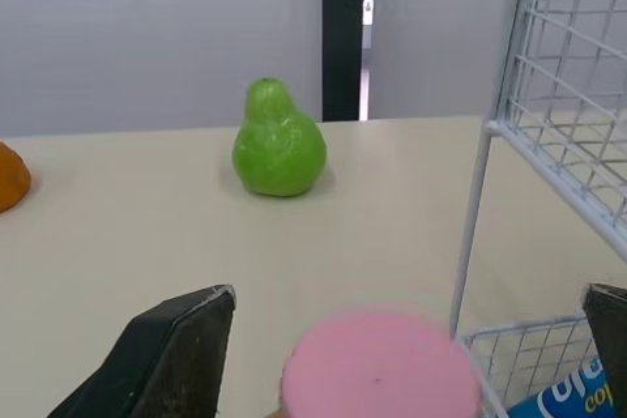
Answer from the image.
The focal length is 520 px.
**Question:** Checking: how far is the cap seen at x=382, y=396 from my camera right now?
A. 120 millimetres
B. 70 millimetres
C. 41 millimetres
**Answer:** B

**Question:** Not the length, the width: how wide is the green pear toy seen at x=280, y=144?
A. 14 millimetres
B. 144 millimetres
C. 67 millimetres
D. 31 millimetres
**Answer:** C

